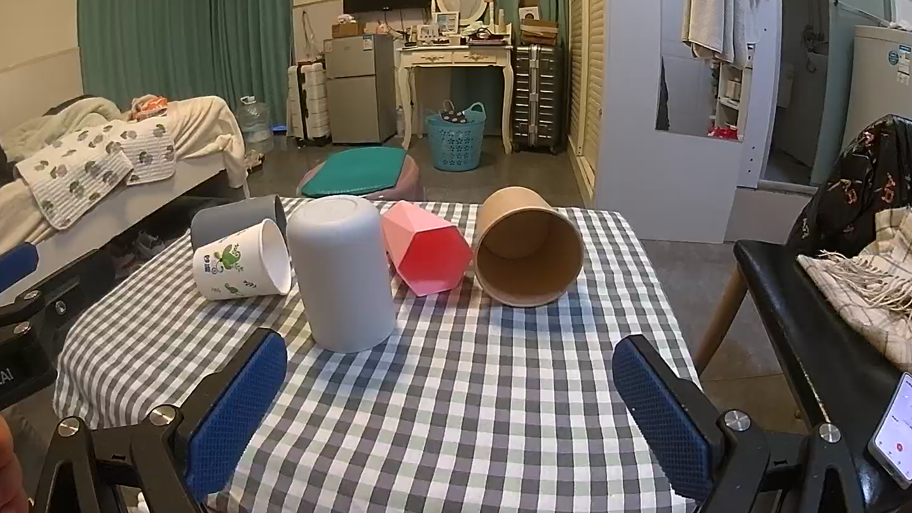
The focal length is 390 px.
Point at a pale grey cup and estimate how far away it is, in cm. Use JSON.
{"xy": [333, 238], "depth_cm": 23.9}
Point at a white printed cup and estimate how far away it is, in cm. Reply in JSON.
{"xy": [248, 262], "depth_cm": 29.7}
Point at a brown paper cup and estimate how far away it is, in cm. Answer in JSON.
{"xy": [527, 253], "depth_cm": 37.4}
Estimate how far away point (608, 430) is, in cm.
19.8
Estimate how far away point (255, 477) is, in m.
0.166
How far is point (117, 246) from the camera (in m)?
1.177
